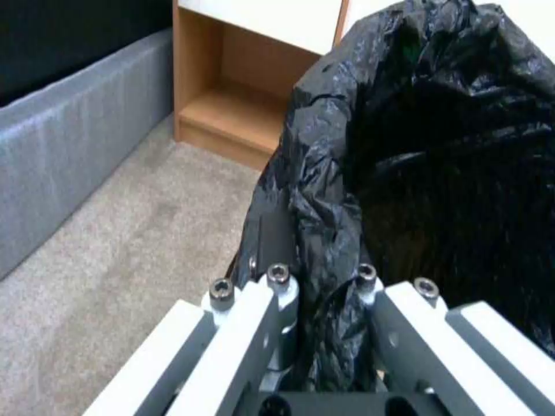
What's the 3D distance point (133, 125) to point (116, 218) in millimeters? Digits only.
205
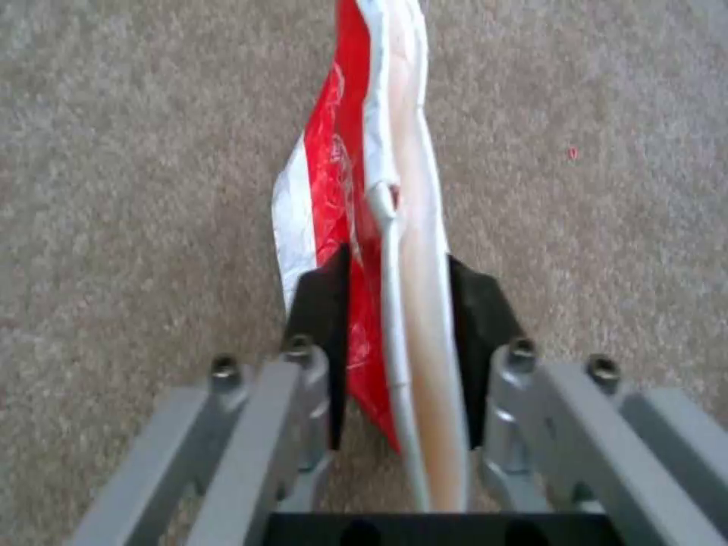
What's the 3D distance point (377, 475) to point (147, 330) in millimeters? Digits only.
102
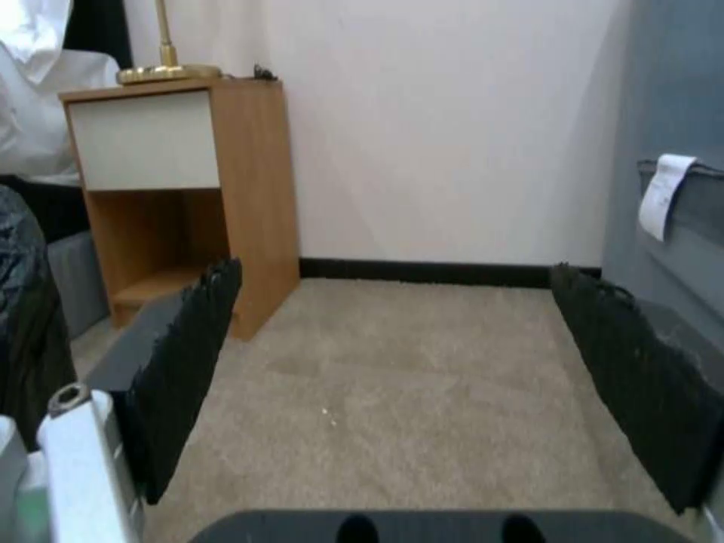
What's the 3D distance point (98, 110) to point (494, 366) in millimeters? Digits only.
942
